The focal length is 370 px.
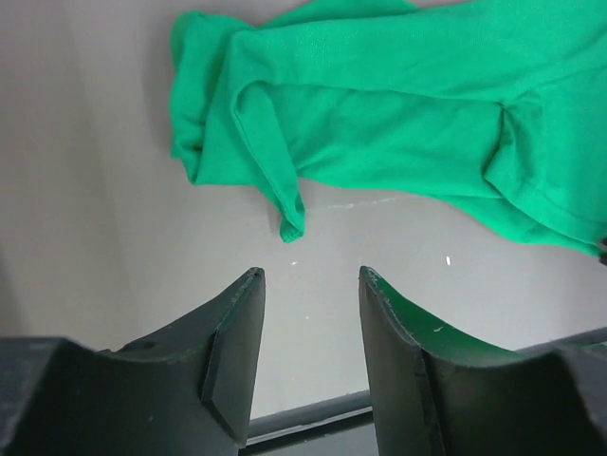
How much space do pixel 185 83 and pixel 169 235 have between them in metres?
0.111

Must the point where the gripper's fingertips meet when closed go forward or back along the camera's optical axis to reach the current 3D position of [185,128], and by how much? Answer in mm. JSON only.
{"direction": "forward", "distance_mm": 65}

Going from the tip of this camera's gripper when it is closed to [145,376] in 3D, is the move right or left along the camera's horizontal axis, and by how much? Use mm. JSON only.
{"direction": "left", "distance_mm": 22}

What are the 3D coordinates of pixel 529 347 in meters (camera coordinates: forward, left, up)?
(0.393, -0.237, -0.127)

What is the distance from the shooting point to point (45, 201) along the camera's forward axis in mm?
244

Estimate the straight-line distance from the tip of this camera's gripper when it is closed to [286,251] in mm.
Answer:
147

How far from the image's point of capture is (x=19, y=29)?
216 millimetres

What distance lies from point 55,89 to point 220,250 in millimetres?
147

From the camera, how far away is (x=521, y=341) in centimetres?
38.8

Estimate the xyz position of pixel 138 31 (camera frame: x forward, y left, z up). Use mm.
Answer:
(230, 106, 123)

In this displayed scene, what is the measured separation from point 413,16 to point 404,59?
0.096ft

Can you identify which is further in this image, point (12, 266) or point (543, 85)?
point (543, 85)

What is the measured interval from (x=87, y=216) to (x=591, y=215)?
41.8 cm

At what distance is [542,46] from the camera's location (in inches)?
11.47

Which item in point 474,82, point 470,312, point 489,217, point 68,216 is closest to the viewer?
point 68,216

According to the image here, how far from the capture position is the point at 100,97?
0.770 ft

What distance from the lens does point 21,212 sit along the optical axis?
242 millimetres

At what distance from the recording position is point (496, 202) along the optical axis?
0.312m

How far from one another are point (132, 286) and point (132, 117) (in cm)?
12.1

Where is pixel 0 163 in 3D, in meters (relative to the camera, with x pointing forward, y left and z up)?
(0.232, 0.195, 0.041)

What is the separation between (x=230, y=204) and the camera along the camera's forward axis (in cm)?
27.4

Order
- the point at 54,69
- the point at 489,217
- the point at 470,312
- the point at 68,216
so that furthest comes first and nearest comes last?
1. the point at 470,312
2. the point at 489,217
3. the point at 68,216
4. the point at 54,69

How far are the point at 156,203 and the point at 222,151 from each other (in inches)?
3.03

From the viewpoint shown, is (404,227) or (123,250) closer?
(123,250)

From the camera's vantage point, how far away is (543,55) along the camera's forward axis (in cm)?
29.4

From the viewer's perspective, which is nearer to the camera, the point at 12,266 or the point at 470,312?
the point at 12,266

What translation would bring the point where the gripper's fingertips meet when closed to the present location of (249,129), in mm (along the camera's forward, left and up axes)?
(58, 34, 75)
